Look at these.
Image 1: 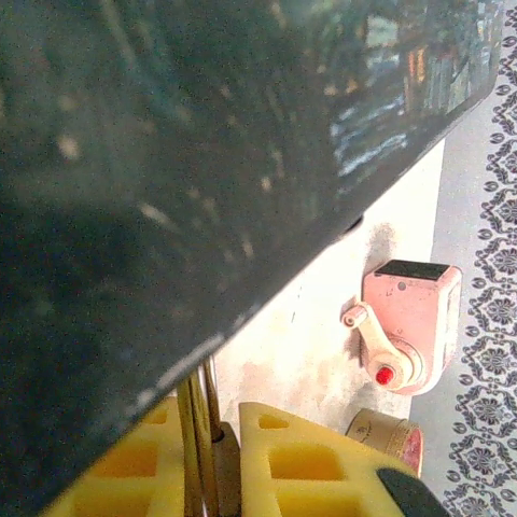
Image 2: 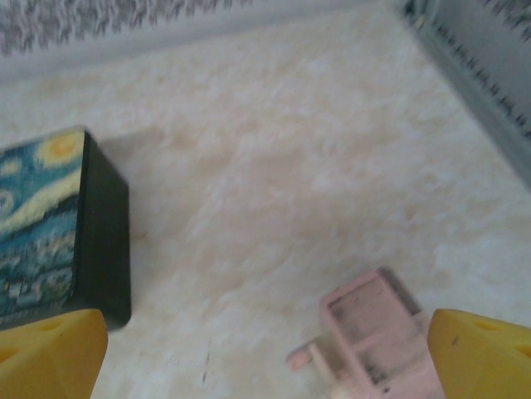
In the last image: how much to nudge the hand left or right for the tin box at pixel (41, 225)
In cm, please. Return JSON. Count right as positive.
{"right_cm": -17.6}
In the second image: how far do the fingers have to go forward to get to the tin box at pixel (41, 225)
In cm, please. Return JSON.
{"estimate_cm": 15.3}
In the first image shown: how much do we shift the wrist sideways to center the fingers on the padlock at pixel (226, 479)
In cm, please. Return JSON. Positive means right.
{"right_cm": 0.2}
